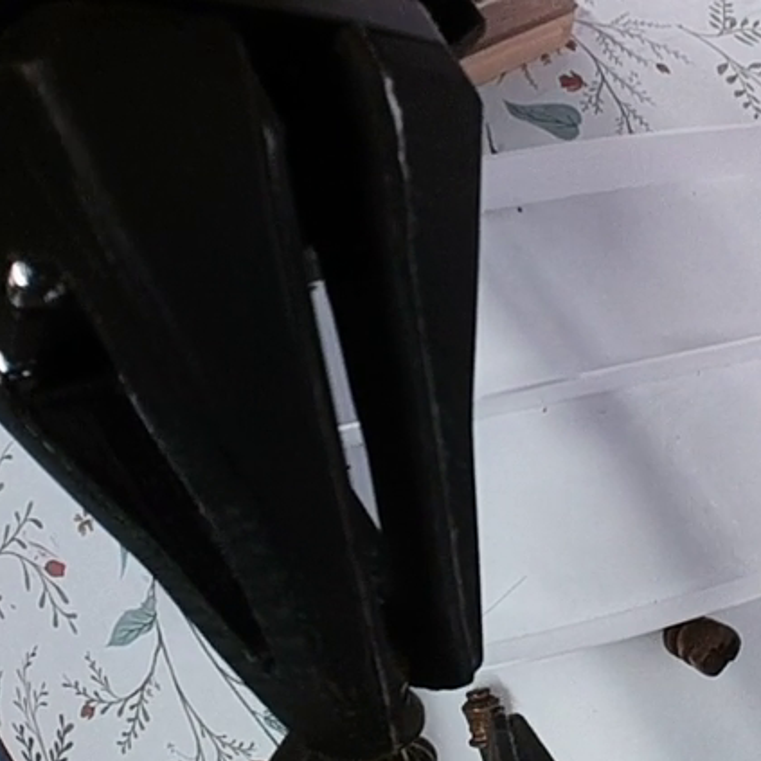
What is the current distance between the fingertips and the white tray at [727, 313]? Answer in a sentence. Right now, the white tray at [727, 313] is 19.5 centimetres from the gripper tips.
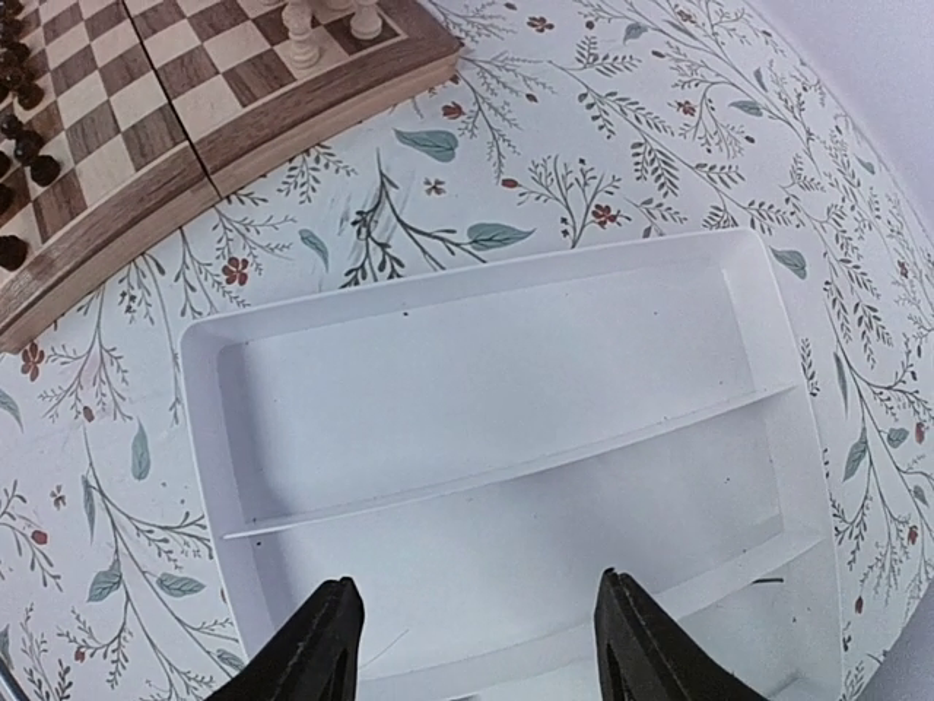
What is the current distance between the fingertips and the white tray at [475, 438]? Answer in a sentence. Right now, the white tray at [475, 438] is 11.5 centimetres from the gripper tips.
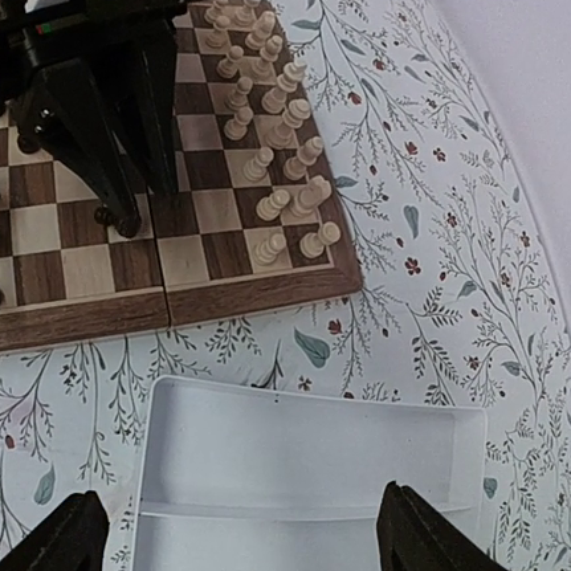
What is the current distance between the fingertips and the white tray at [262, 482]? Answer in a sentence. Right now, the white tray at [262, 482] is 20.4 centimetres from the gripper tips.
